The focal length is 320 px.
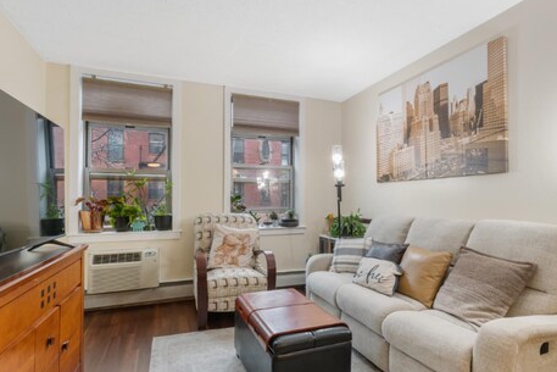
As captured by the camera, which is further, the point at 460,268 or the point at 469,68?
the point at 469,68

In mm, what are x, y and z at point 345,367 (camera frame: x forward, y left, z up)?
(1792, -391, -1051)

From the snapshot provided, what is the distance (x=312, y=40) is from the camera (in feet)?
9.40

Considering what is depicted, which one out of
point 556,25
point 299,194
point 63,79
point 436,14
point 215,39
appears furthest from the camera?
point 299,194

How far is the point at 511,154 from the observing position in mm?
2286

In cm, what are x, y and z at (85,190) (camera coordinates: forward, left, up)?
(364, 212, -6)

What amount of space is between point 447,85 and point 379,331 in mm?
2137

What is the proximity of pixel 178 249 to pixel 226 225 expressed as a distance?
0.66 m

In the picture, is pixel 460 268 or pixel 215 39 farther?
pixel 215 39

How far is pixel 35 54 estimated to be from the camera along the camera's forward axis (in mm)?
3152

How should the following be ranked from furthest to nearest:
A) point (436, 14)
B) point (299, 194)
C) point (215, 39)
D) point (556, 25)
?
1. point (299, 194)
2. point (215, 39)
3. point (436, 14)
4. point (556, 25)

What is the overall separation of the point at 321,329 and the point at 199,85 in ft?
10.4

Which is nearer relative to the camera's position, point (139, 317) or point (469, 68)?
point (469, 68)

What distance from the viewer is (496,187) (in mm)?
2372

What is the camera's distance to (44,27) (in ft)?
8.99

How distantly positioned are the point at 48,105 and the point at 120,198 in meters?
1.14

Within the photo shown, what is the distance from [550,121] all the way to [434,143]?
916 mm

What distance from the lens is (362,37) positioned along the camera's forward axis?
279cm

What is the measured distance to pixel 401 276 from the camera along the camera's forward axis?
236 centimetres

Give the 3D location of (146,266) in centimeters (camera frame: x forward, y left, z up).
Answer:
(348, 141, -87)

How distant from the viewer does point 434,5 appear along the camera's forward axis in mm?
2313

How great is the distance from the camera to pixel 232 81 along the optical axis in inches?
152

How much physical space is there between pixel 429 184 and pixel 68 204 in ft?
12.0
